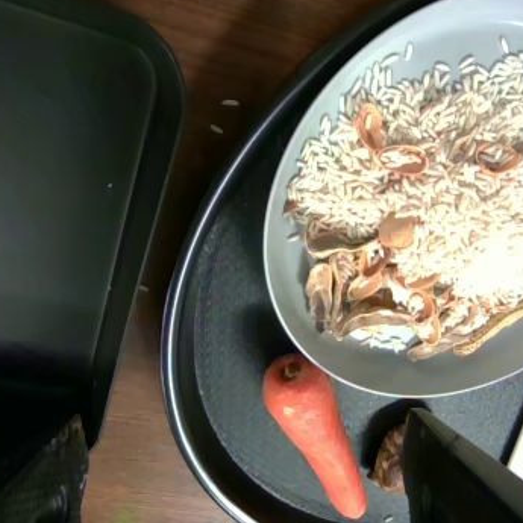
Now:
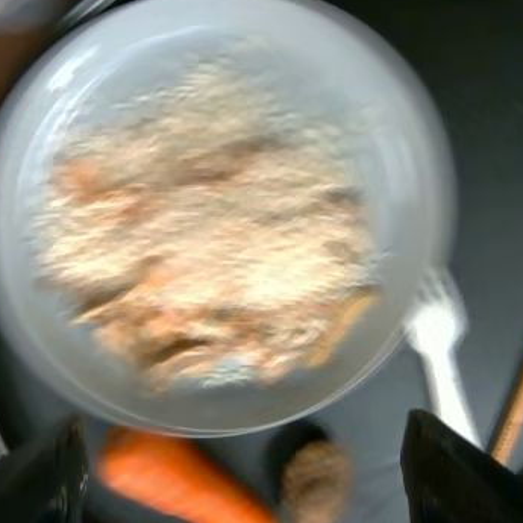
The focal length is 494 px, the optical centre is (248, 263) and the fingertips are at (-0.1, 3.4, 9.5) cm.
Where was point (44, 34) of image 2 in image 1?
out of view
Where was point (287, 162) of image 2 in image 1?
out of view
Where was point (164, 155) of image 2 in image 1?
[455, 128]
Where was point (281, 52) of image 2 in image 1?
out of view
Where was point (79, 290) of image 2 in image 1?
[321, 224]
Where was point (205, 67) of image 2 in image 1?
[512, 58]
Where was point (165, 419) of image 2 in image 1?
[325, 364]
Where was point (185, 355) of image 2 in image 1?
[379, 313]
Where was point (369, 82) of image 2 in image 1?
out of view
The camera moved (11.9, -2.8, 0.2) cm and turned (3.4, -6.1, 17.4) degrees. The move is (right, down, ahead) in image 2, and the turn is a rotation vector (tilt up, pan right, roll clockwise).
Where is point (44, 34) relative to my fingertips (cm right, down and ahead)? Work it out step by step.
Same point in image 1: out of view, so can't triangulate
Depth by eye: about 17.2 cm
Right of the camera: about -7.2 cm
Down from the camera: about -8.1 cm
Offset = (right, down, depth) - fingertips = (-7.2, -8.1, 17.2) - (-0.1, 3.4, 9.5) = (-7.1, -11.5, 7.7) cm
Between the fingers? no
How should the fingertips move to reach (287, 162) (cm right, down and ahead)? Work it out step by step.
Same point in image 1: out of view, so can't triangulate
Depth by eye: about 20.3 cm
Right of the camera = (x - centre x) * depth / focal length = (287 - 248) * 20.3 / 494 = 1.6 cm
Down from the camera = (y - centre y) * depth / focal length = (162 - 263) * 20.3 / 494 = -4.2 cm
Offset = (right, down, depth) - fingertips = (1.6, -4.2, 20.3) - (-0.1, 3.4, 9.5) = (1.7, -7.6, 10.8) cm
Between the fingers? no
